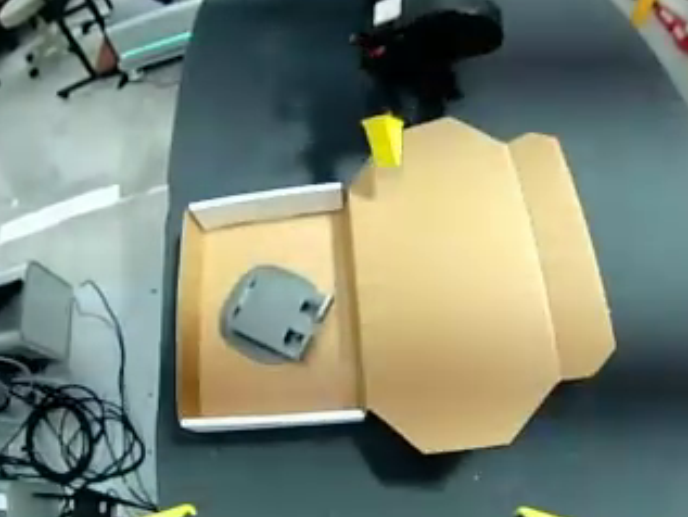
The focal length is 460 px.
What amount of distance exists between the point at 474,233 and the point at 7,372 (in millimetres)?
1228

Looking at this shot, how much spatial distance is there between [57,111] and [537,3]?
193.2 centimetres

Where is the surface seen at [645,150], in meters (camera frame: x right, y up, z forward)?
(0.368, 0.151, 0.466)

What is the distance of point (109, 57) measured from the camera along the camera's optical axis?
1725 mm

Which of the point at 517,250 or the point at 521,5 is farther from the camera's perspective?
the point at 521,5

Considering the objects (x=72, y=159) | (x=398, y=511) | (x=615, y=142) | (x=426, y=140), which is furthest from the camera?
(x=72, y=159)

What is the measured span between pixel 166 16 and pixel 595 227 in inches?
63.78

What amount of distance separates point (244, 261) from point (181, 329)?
0.09m

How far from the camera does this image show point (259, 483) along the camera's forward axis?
1.084 ft

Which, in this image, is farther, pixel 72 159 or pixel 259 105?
pixel 72 159

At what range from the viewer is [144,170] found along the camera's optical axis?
4.760 feet

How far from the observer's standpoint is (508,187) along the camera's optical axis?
14.33 inches

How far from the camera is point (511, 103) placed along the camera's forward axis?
495 mm

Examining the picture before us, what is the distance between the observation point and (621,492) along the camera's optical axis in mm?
306

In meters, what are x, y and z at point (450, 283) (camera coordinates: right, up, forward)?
(0.081, -0.018, 0.343)

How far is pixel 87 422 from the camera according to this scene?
37.94 inches

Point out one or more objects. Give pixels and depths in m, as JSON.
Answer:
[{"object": "lid", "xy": [480, 285], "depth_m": 0.336}, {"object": "stand", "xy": [276, 313], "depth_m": 0.371}, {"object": "tray", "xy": [198, 331], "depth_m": 0.385}]

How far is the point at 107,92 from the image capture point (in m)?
1.69
